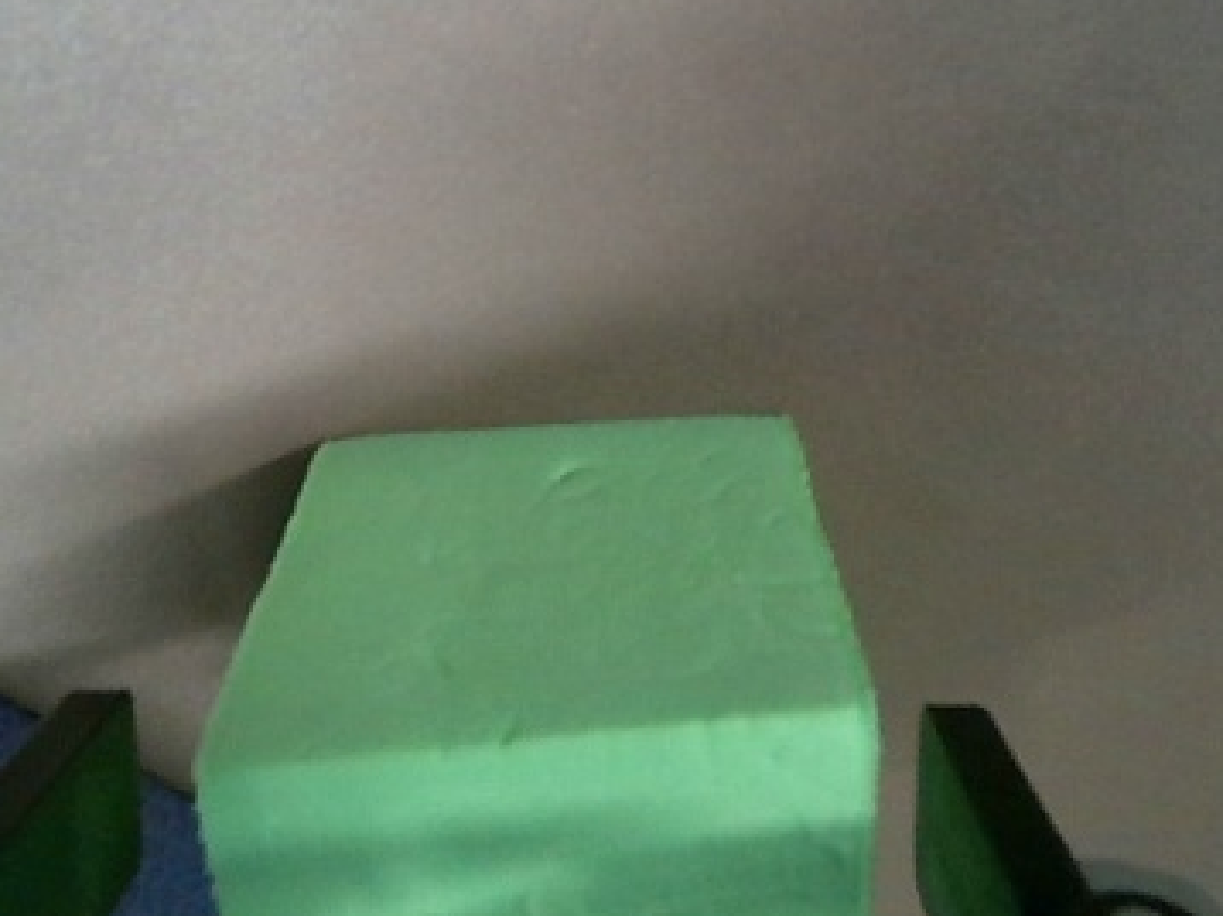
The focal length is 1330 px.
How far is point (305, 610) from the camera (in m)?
0.132
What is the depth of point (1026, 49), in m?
0.154
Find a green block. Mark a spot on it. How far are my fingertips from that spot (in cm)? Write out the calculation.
Where the fingertips would meet: pixel (528, 772), depth ≈ 16.4 cm
Green block: pixel (538, 760), depth ≈ 11.3 cm
Ahead = object depth − fingertip depth = 11.3 − 16.4 = -5.1 cm
Right of the fingertips ≈ 0.4 cm
Down from the fingertips ≈ -2.0 cm
Total distance = √(ahead² + right² + down²) = √((-5.1)² + 0.4² + (-2.0)²) = 5.5 cm
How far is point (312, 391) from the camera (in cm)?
16.6
